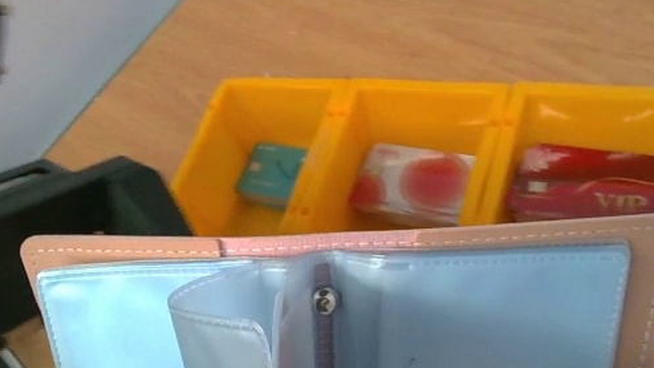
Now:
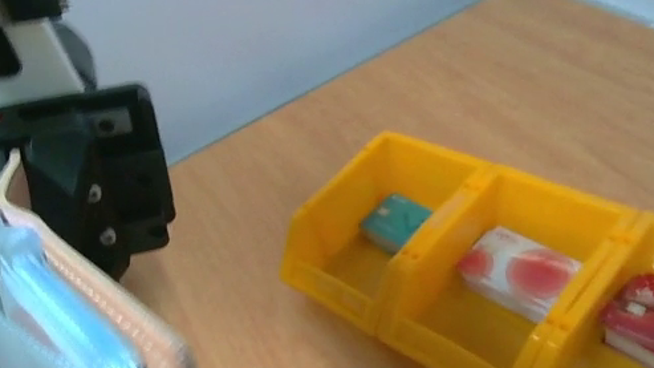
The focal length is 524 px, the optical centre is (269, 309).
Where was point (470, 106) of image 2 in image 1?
[303, 20]
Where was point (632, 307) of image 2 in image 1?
[532, 186]
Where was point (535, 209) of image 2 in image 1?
[407, 114]
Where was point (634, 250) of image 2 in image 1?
[519, 127]
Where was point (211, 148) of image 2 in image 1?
[48, 155]
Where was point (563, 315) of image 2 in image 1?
[475, 217]
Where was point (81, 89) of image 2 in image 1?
moved
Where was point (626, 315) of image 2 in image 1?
[531, 196]
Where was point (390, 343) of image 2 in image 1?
hidden
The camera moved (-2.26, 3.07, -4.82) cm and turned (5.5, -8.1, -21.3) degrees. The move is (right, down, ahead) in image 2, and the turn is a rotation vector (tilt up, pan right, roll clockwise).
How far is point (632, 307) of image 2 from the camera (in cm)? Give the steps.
Match in image 1: (532, 186)
Lens distortion: small
Corrected for the turn = (532, 186) rotated by (-5.5, 8.1, 21.3) degrees = (649, 354)
Shift in y = 354 - 307 = 47 px
Pixels from centre = 354 - 309 = 45 px
Depth = (focal length × move down - pixels from centre × move ahead) / shift = (524 × 3.07 - 45 × (-4.82)) / 47 = (1608.68 - (-216.9)) / 47 = 1825.58 / 47 = 38.8 cm
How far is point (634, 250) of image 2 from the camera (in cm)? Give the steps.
Match in image 1: (519, 127)
Lens distortion: small
Corrected for the turn = (519, 127) rotated by (-5.5, 8.1, 21.3) degrees = (654, 290)
Shift in y = 290 - 250 = 40 px
Pixels from centre = 290 - 309 = -19 px
Depth = (focal length × move down - pixels from centre × move ahead) / shift = (524 × 3.07 - (-19) × (-4.82)) / 40 = (1608.68 - 91.58) / 40 = 1517.1 / 40 = 37.9 cm
